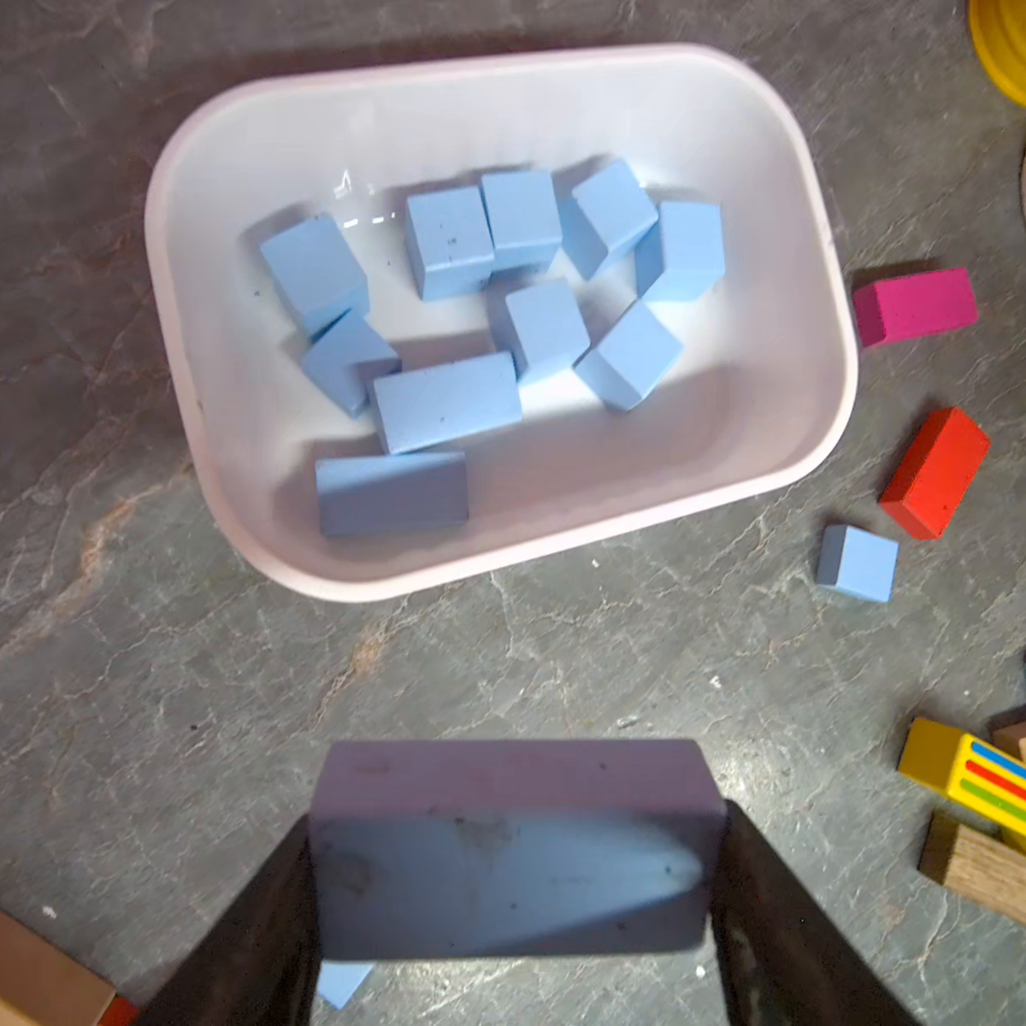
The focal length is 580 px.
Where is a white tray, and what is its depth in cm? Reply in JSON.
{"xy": [181, 293], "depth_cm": 18.5}
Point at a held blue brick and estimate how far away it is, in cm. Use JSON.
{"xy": [513, 852], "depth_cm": 8.3}
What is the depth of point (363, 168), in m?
0.225
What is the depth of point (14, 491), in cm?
22.3
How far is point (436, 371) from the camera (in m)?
0.231
